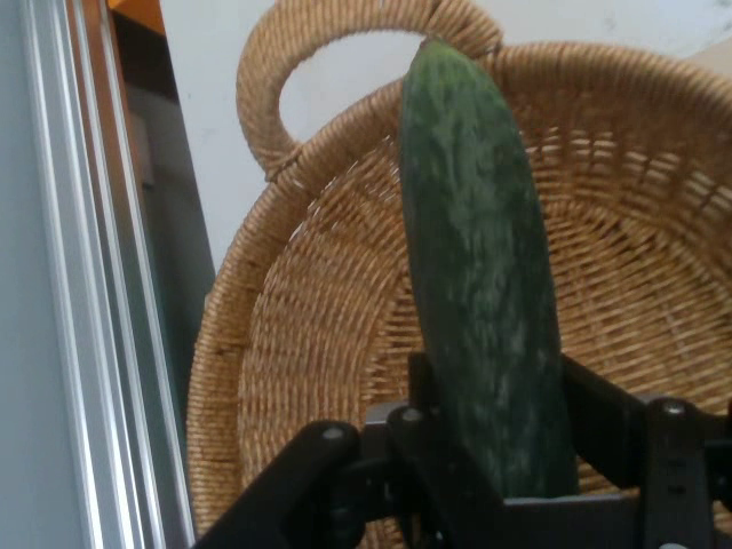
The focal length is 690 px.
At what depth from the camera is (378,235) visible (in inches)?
12.38

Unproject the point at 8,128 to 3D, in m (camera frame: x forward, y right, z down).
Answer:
(0.485, -0.248, -0.101)

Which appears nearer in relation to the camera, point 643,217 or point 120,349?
point 643,217

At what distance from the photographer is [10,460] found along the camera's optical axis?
41.0 centimetres

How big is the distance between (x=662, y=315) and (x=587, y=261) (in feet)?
0.117

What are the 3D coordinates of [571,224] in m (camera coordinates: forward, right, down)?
(0.290, 0.086, -0.021)

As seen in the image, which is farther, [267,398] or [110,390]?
[110,390]

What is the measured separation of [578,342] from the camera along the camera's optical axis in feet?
0.930

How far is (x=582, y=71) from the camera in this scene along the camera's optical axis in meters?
0.234

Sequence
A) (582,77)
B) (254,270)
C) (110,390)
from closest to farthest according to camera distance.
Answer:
(582,77) → (254,270) → (110,390)

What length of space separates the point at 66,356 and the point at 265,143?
0.698 ft

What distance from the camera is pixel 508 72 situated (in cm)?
24.8

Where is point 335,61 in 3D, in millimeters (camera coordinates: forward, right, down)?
(374, -17, -115)

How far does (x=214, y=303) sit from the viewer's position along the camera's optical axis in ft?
1.000

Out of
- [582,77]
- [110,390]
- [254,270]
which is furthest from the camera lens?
[110,390]

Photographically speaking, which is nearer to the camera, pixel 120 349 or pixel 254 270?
pixel 254 270

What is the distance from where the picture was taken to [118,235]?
429 millimetres

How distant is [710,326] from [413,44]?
0.637 ft

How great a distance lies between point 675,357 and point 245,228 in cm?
18.2

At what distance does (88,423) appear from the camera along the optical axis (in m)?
0.399

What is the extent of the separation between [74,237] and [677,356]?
0.348 m

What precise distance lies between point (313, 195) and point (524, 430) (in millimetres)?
179

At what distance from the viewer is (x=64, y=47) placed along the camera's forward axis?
471 mm
